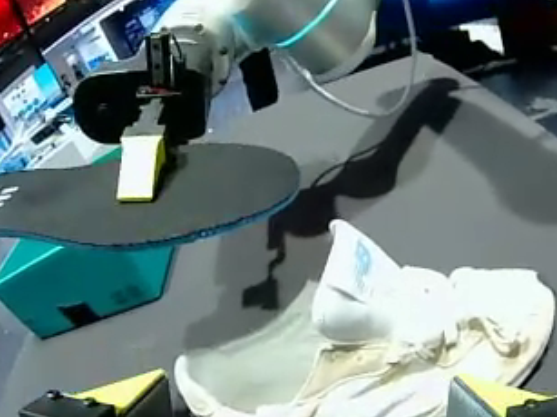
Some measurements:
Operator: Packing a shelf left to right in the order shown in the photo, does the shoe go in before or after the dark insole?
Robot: after
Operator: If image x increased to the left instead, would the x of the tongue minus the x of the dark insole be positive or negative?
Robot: negative
